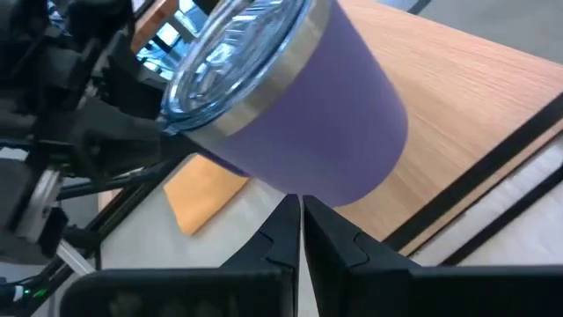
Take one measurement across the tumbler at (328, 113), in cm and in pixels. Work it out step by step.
Physical size ≈ 12.6 cm
Opposite edges: (201, 36), (398, 155)
Size in the image = √((398 - 201)² + (155 - 36)²) = 230 px
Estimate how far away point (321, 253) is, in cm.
8.1
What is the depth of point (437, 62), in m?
0.249
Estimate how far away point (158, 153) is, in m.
0.181
